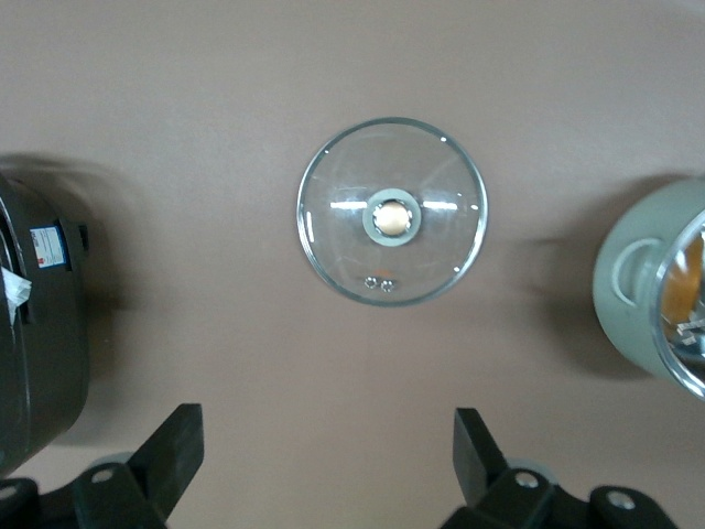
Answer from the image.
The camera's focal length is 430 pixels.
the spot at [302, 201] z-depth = 54.8 cm
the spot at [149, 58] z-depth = 53.0 cm
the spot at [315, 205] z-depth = 54.9 cm
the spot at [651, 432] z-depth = 57.3 cm
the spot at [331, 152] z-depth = 53.7 cm
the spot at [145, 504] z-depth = 8.7 cm
